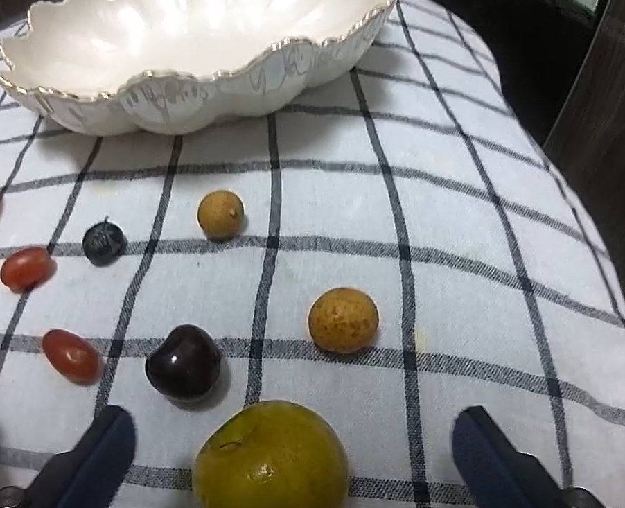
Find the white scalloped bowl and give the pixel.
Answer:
(66, 86)

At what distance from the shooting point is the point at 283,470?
0.103m

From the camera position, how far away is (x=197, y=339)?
150 millimetres

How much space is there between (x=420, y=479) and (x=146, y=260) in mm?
155

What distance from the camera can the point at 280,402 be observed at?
0.414ft

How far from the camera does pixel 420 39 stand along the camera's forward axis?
325 millimetres

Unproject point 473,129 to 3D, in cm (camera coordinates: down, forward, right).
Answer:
(-8.0, 25.1, 10.2)

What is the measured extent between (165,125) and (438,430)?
191 millimetres

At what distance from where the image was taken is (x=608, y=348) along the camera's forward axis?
0.161m

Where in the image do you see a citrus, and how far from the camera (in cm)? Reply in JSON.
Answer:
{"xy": [271, 473], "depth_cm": 10.2}

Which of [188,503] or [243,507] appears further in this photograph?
[188,503]

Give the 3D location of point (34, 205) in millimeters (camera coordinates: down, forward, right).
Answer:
(-32, 217, -166)

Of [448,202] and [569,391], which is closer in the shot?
[569,391]

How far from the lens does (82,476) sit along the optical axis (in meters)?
0.070

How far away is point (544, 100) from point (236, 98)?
450 mm

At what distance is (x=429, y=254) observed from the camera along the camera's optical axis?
197 millimetres

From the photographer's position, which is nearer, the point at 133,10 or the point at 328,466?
the point at 328,466

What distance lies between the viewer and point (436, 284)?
7.38 inches

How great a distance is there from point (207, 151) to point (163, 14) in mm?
200
